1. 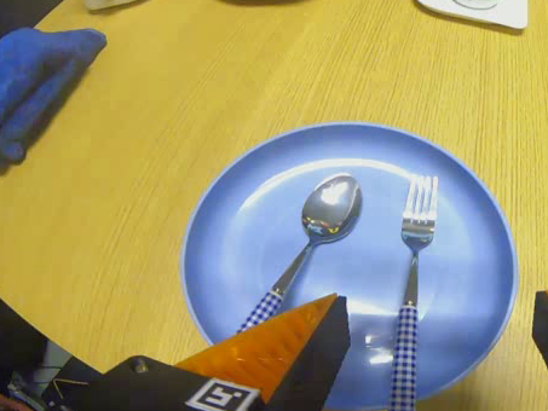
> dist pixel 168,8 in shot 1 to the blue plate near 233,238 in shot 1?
approx 0.384 m
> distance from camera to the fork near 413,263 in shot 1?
The fork near 413,263 in shot 1 sits about 0.220 m away.
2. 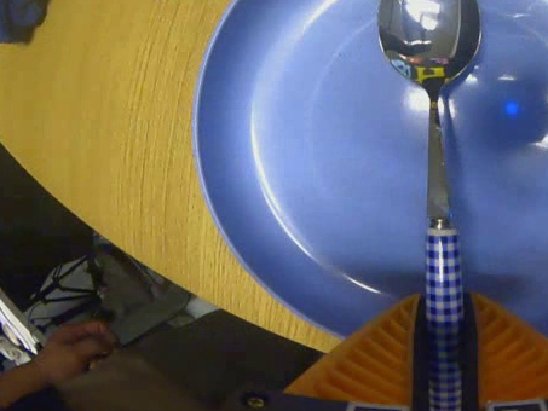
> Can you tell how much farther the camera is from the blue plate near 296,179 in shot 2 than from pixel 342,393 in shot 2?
I'd say 0.086 m.
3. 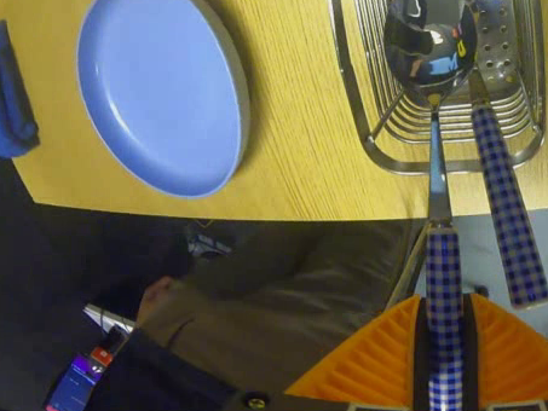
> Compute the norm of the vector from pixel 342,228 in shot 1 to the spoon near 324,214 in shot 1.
That's roughly 0.015 m.
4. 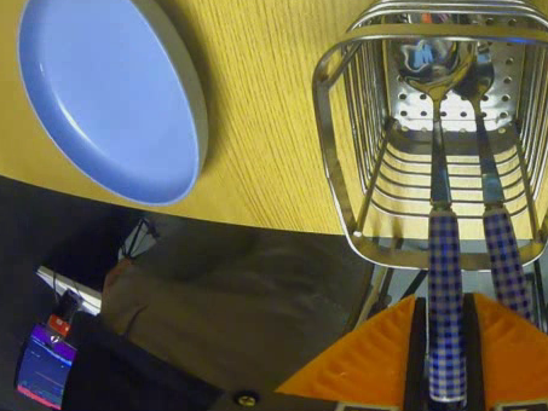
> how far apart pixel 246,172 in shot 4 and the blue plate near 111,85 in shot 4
My estimate is 0.140 m.
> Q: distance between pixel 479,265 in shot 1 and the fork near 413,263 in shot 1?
Roughly 0.039 m in a straight line.
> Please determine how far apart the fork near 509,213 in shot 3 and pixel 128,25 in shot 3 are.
Roughly 0.351 m in a straight line.
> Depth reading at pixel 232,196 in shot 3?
I'd say 0.391 m.
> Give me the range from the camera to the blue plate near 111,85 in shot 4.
Close to 0.292 m.
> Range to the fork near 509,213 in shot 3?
The depth is 0.117 m.
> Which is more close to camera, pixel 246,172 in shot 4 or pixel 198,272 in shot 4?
Pixel 246,172 in shot 4, it seems.
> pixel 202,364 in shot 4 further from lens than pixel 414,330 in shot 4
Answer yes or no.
yes
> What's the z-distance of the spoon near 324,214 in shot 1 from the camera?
It's about 0.244 m away.
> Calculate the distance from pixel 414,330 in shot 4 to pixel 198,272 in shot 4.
I'd say 0.430 m.
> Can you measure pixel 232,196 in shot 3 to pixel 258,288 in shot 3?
I'd say 0.173 m.
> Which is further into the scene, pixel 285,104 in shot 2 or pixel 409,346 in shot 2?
Pixel 285,104 in shot 2, I'd say.
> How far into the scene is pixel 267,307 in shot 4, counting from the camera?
About 0.454 m from the camera.
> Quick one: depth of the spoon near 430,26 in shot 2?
Its depth is about 0.113 m.
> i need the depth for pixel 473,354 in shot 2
It's about 0.094 m away.
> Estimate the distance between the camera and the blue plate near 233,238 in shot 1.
Approximately 0.249 m.
